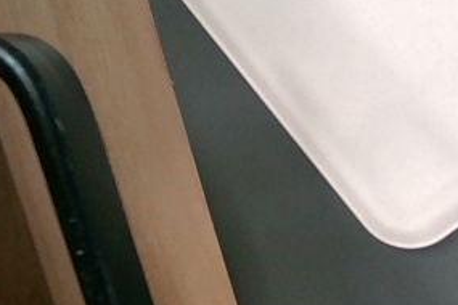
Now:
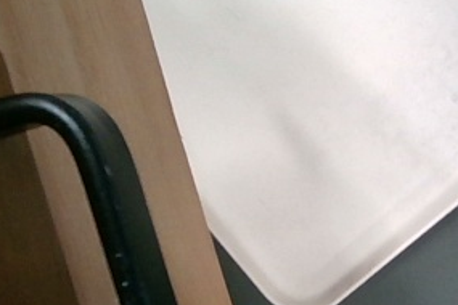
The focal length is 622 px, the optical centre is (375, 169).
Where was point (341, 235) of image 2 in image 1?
[449, 165]
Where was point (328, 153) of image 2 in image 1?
[440, 76]
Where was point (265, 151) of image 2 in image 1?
[370, 73]
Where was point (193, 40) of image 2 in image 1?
out of view
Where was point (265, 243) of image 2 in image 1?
[366, 171]
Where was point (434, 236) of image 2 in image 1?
out of view
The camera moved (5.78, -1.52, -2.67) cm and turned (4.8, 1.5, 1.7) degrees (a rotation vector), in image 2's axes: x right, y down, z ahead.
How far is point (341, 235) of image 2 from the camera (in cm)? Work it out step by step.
In image 1: (449, 165)
Lens distortion: small
With the camera's turn undone = (449, 165) rotated by (-4.8, -1.5, -1.7) degrees = (433, 215)
Parallax in x = 433 − 341 = 92 px
Pixels from centre = 433 − 375 = 58 px
Depth = (focal length × move right − pixels from centre × move ahead) / parallax = (622 × 5.78 − 58 × (-2.67)) / 92 = (3595.16 − (-154.86)) / 92 = 3750.02 / 92 = 40.8 cm
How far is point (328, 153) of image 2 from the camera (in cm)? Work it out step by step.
In image 1: (440, 76)
Lens distortion: small
With the camera's turn undone = (440, 76) rotated by (-4.8, -1.5, -1.7) degrees = (421, 127)
Parallax in x = 421 − 328 = 93 px
Pixels from centre = 421 − 375 = 46 px
Depth = (focal length × move right − pixels from centre × move ahead) / parallax = (622 × 5.78 − 46 × (-2.67)) / 93 = (3595.16 − (-122.82)) / 93 = 3717.98 / 93 = 40.0 cm
